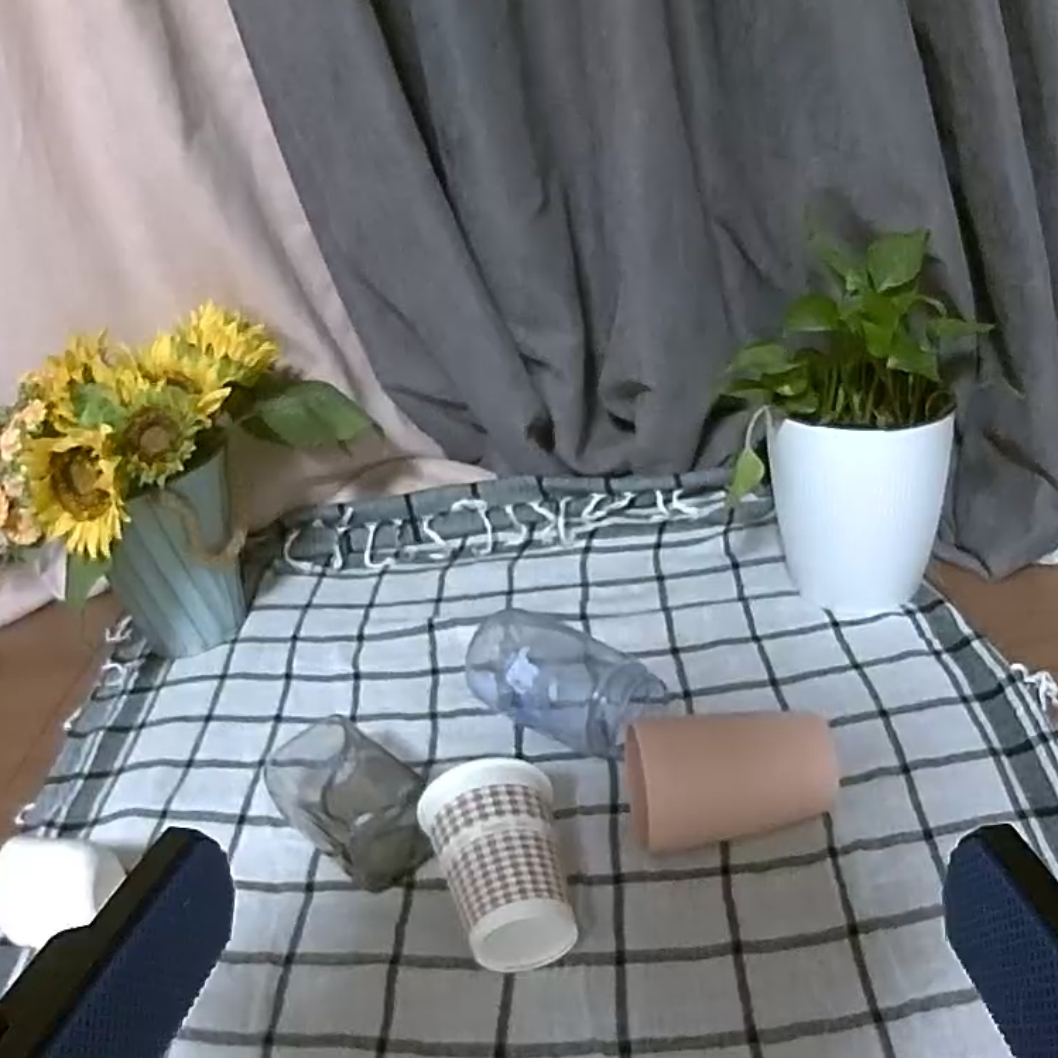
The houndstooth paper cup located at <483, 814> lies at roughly 41.5 centimeters from the camera.
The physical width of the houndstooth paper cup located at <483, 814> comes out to 5.6 centimeters.
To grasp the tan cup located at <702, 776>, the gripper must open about 6.5 centimeters.
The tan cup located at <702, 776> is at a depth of 42.8 centimeters.
